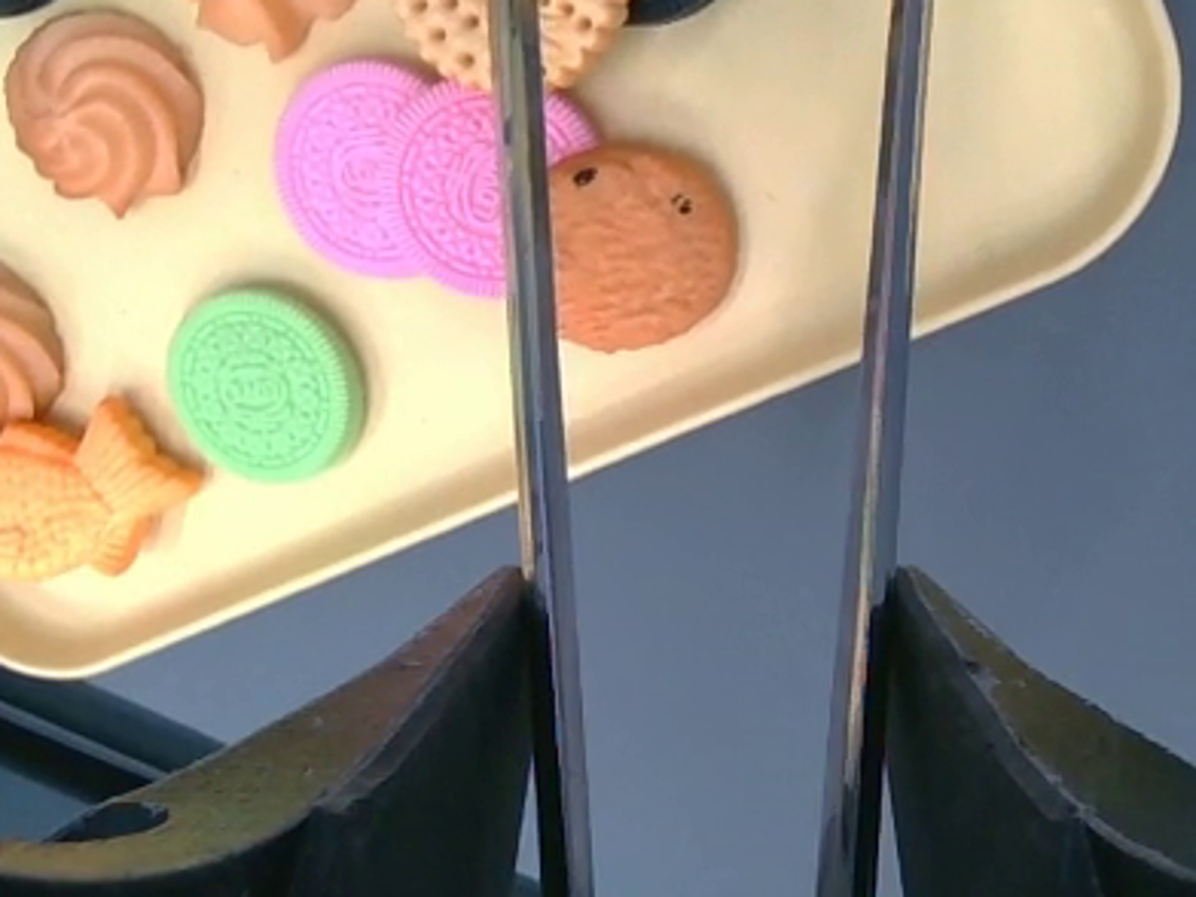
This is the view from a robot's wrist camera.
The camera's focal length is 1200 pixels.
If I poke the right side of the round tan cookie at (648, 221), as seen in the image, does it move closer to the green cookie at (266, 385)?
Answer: Yes.
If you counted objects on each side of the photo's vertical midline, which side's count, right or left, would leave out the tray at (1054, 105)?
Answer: Left.
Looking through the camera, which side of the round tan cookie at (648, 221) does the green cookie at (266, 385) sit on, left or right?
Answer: Left.
